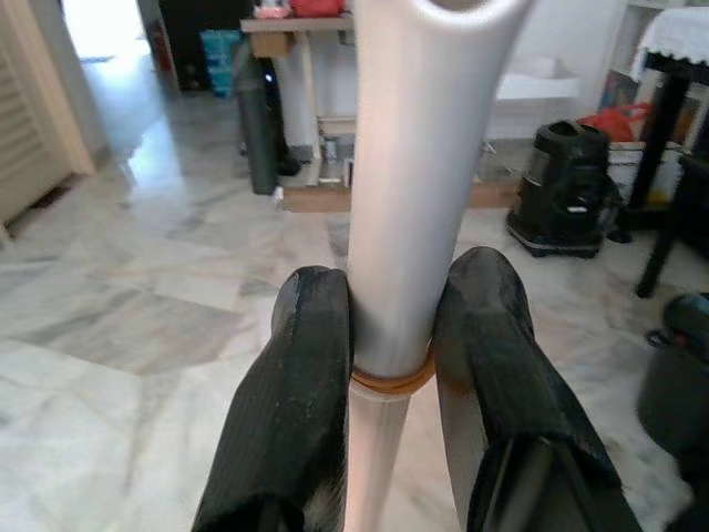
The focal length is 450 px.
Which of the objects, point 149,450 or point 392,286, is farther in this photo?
point 149,450

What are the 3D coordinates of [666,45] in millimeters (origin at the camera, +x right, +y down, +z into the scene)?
(809, -581, 1189)

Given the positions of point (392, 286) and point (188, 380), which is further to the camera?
point (188, 380)

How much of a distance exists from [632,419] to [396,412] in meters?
1.07

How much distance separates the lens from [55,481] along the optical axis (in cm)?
88.5

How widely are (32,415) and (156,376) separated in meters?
0.26

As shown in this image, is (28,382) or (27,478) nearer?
(27,478)

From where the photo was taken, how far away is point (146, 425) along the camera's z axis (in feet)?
3.24

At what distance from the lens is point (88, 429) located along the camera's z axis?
976mm

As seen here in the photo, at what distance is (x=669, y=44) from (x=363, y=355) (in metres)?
1.48

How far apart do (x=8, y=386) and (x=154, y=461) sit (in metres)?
0.46

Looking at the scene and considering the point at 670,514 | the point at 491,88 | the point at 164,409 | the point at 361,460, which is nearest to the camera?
the point at 491,88

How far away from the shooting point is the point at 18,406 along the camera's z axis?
40.47 inches

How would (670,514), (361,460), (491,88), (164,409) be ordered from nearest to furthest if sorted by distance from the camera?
(491,88)
(361,460)
(670,514)
(164,409)

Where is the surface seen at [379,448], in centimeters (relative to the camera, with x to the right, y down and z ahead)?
(0.5, 5.0, 12.4)

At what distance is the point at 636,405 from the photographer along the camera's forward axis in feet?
3.22

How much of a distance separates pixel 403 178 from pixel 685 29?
4.746 feet

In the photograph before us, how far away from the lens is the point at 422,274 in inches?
3.22

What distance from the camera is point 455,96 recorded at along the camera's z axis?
0.06 meters

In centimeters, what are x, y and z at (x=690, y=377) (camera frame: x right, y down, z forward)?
(60.4, 20.4, 82.1)

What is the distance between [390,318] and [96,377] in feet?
4.03

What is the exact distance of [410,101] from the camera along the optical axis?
6.3 cm

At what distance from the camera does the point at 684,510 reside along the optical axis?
0.82 metres
